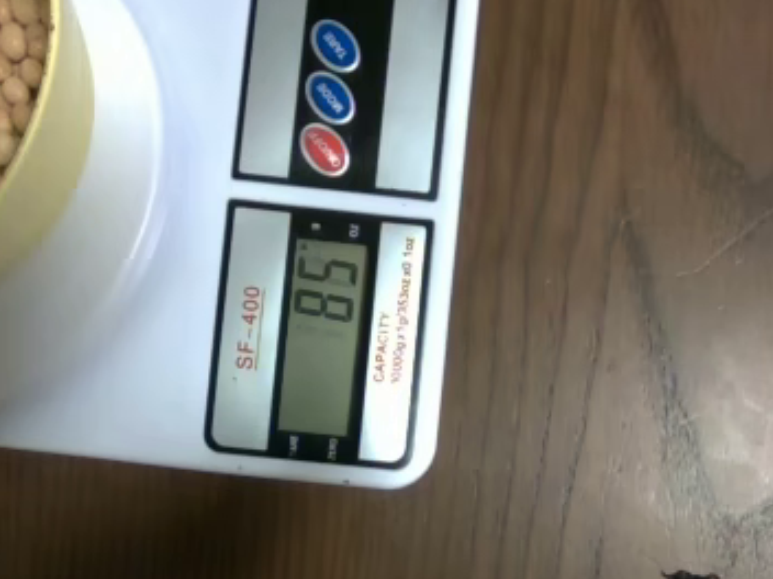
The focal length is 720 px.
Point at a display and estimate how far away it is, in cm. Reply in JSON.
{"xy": [330, 277], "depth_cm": 19.6}
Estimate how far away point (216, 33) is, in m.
0.200
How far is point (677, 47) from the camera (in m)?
0.206
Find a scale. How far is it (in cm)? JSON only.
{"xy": [207, 338], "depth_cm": 19.5}
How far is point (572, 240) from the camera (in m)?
0.206
